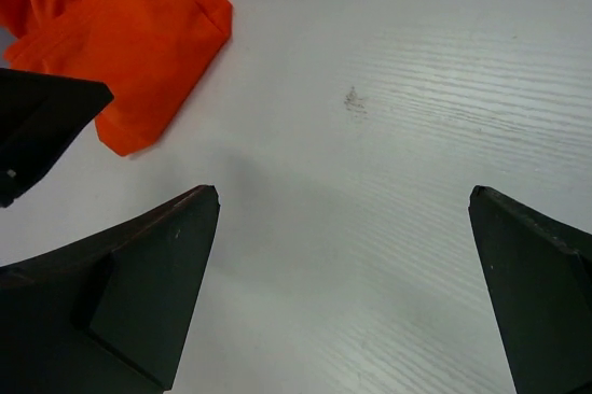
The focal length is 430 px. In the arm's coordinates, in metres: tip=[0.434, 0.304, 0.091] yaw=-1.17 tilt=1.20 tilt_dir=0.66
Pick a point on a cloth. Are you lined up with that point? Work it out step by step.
Cloth: pixel (99, 2)
Spot straight below the gripper: (433, 213)
Error right in the image ≈ -0.270 m
Error up in the image ≈ 0.188 m
Image right, in the arm's axes = (cos(yaw), sin(yaw)) = (cos(-1.17), sin(-1.17)) = (0.390, -0.921)
Image up, in the arm's axes = (-sin(yaw), cos(yaw)) = (0.921, 0.390)
Move = error right * image right + error up * image up = -0.270 * (0.390, -0.921) + 0.188 * (0.921, 0.390) = (0.068, 0.322) m
New position = tip + move = (0.434, 0.304) + (0.068, 0.322) = (0.502, 0.626) m
Length of the move = sqrt(0.068^2 + 0.322^2) = 0.329 m
Lined up (within 0.02 m)? 0.329 >= 0.02, so no
